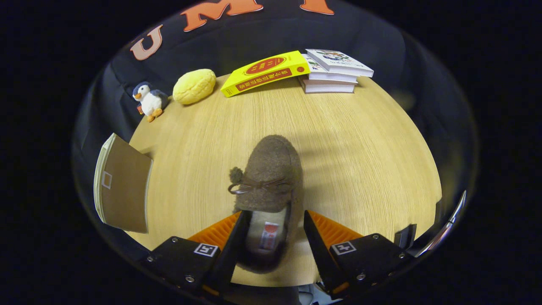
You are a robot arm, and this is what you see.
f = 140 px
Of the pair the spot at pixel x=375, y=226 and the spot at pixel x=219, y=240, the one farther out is the spot at pixel x=375, y=226.
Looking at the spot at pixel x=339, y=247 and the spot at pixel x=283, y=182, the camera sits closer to the spot at pixel x=339, y=247.
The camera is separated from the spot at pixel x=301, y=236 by 18.3 cm.
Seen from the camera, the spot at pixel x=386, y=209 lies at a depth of 17.8 cm.
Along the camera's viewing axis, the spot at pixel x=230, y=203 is 22.8 cm out.
